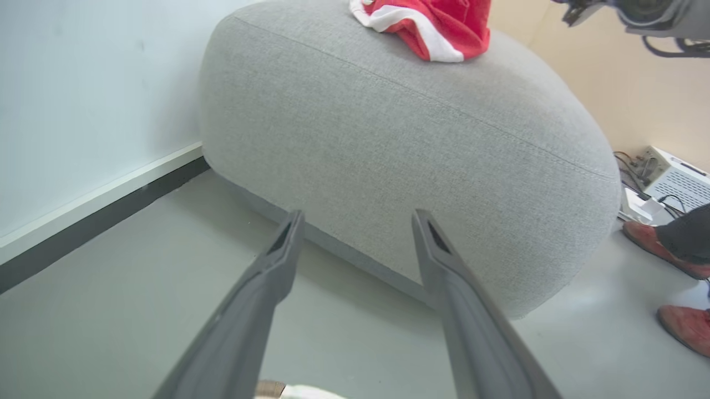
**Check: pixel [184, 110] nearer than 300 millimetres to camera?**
no

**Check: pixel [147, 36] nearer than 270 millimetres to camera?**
no

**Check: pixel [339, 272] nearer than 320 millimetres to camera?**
no

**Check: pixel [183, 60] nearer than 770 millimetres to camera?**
yes

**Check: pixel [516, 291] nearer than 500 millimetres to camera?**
yes

